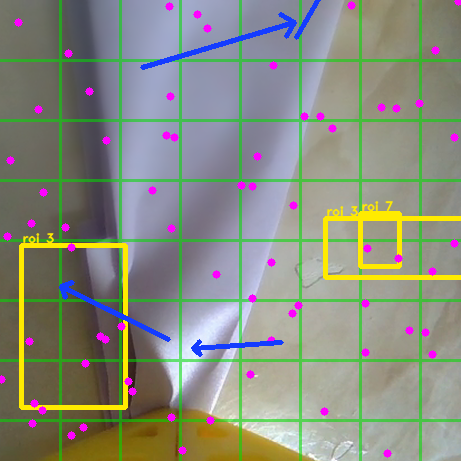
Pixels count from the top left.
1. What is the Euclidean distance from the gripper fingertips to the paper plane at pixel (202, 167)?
5.6 cm.
